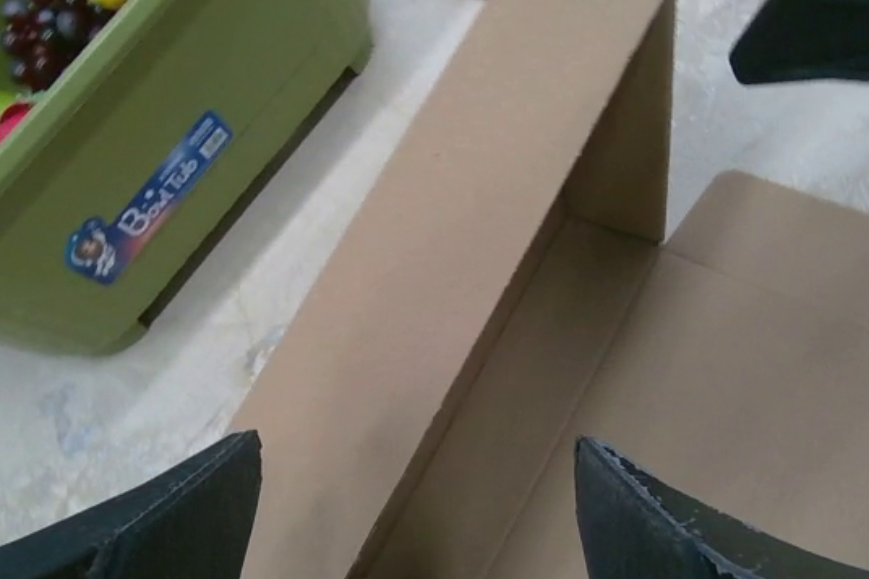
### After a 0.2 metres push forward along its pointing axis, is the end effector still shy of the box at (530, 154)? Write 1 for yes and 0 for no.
0

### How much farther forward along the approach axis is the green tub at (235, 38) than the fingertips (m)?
Roughly 0.277 metres ahead of the tips.

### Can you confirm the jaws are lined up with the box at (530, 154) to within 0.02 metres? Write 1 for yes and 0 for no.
0

